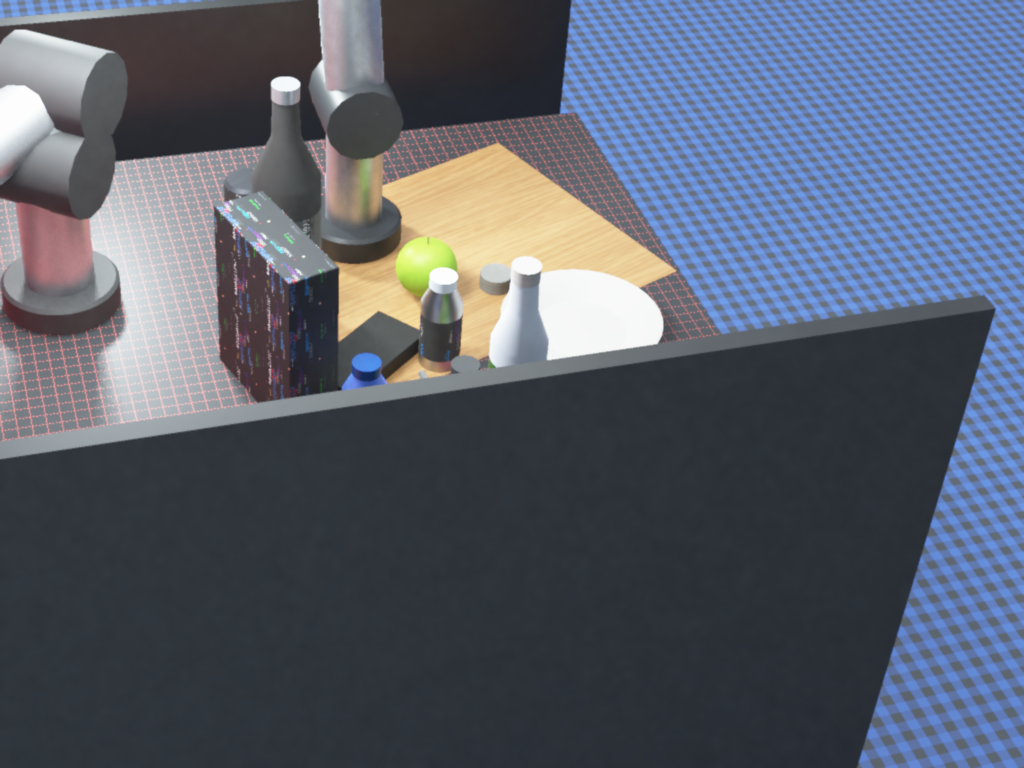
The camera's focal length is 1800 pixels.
Let me know the depth of the box at (274,302). I need it in cm. Use a full sentence.
From the lens, the box at (274,302) is about 182 cm away.
Camera distance of the plate at (594,313) (cm)? Use a full sentence.
The z-distance from the camera to the plate at (594,313) is 211 cm.
What's the straight distance from the plate at (594,313) over to the box at (274,302) (cm)? Use a full sentence.
The Euclidean distance from the plate at (594,313) to the box at (274,302) measures 45 cm.
Is pixel (217,75) or is pixel (749,401) the farther one from the camera? Use a full sentence.
Of pixel (217,75) and pixel (749,401), the one with the larger depth is pixel (217,75).
Camera-wise, pixel (821,457) or the bottle at (440,322), which is closer? Use a full sentence.
Comparing pixel (821,457) with the bottle at (440,322), the nearer to the camera is pixel (821,457).
